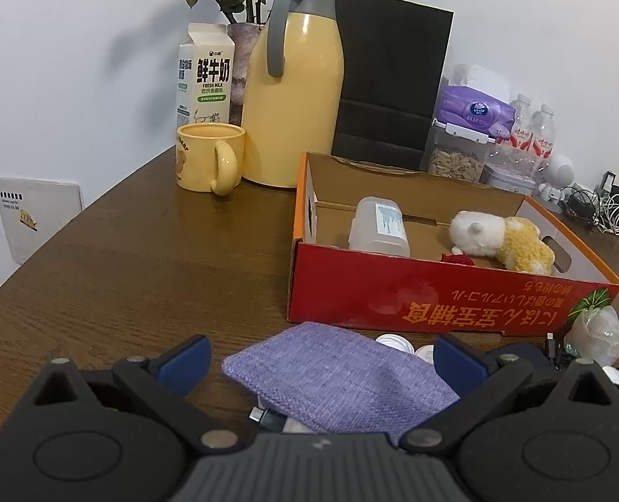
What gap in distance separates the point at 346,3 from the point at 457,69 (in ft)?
0.82

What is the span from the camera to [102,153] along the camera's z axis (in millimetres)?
735

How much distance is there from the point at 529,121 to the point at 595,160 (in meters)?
0.25

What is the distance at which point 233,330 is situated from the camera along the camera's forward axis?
246 mm

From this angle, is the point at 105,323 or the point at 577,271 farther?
the point at 577,271

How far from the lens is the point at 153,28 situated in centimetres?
58.6

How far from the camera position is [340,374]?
0.18 m

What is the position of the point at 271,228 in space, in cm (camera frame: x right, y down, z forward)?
(-4.2, -2.5, 38.5)

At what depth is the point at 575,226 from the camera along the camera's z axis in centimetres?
59.7

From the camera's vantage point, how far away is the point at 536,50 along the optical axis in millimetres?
540

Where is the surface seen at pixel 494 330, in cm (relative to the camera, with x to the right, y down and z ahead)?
(15.8, 6.9, 26.4)

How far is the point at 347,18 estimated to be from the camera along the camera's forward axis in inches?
19.26

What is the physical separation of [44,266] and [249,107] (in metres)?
0.33

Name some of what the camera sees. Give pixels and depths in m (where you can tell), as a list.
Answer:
- yellow thermos (297,108): 0.430 m
- purple knit pouch (339,383): 0.173 m
- clear bottle (379,227)
- black paper bag (391,84): 0.533 m
- milk carton (205,75): 0.480 m
- box (419,308): 0.248 m

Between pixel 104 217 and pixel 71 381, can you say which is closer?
pixel 71 381

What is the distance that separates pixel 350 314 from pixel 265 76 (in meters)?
0.33

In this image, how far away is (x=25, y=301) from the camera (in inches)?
8.83

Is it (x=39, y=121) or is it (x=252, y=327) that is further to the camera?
(x=39, y=121)
